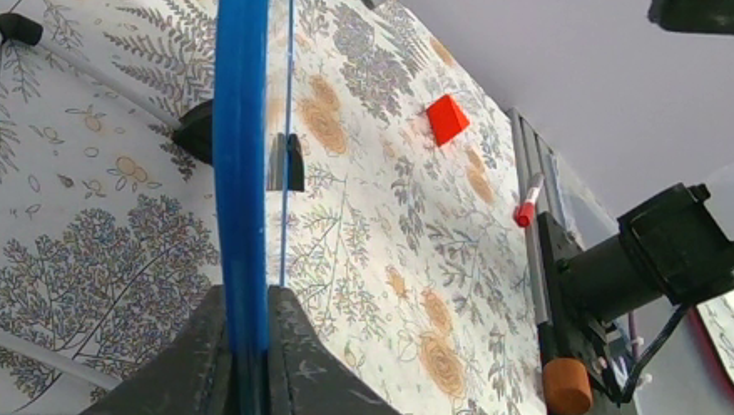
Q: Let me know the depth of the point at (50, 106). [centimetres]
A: 29.0
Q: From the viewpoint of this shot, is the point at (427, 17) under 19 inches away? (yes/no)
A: no
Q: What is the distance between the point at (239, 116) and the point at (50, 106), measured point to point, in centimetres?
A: 24.6
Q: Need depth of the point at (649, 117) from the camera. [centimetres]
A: 91.2
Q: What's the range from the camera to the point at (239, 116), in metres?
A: 0.078
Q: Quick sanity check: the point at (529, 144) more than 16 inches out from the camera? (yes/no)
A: yes
